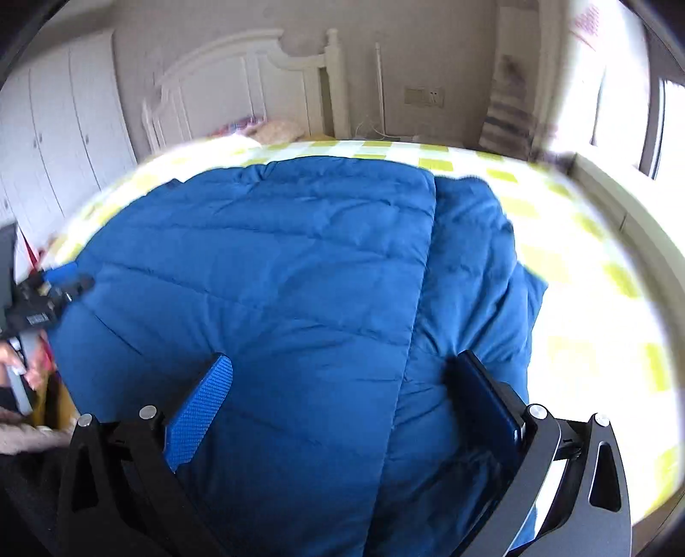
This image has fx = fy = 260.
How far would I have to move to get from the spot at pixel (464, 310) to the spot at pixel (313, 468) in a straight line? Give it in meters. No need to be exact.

~0.09 m

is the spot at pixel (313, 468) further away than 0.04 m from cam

Yes

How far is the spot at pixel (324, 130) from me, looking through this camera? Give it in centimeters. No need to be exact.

~114 cm

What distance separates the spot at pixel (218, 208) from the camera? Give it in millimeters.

~187 mm

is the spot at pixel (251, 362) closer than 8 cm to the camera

No

